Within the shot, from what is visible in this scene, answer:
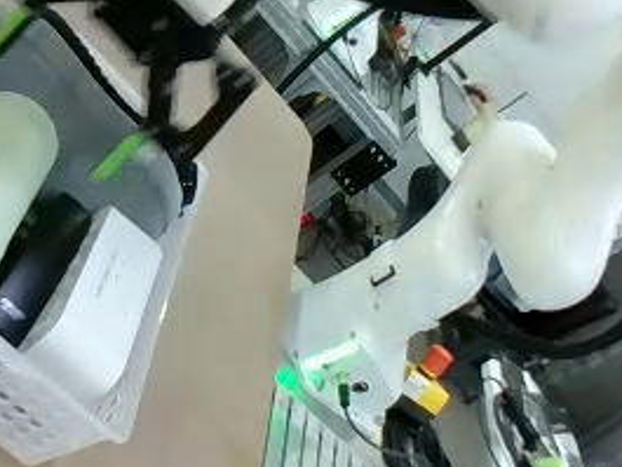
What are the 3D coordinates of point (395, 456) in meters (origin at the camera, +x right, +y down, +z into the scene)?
(0.114, 0.290, 1.087)

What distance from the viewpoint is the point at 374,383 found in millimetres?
1032

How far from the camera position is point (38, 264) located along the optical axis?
48.4 cm

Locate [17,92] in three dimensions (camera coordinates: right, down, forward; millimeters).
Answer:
(-190, -93, 528)

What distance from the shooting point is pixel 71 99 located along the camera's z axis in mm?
534

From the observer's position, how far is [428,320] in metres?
0.996

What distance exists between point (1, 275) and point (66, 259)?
0.145ft

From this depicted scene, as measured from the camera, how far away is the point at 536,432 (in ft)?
4.057

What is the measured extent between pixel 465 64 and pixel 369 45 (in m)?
1.254

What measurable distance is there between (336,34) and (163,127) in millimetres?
1328

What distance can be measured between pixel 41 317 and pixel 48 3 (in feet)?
0.572

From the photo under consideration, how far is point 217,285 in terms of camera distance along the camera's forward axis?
72.2cm

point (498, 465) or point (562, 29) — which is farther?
point (498, 465)

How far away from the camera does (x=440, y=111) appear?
2.158 m

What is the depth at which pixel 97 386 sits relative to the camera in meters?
0.441

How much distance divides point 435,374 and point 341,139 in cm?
95.9

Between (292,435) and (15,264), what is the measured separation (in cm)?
53.0

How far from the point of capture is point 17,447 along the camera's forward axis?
44.0 cm

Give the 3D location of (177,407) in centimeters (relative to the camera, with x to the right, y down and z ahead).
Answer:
(-9.4, 12.4, 59.2)

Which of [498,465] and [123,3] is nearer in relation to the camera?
[123,3]
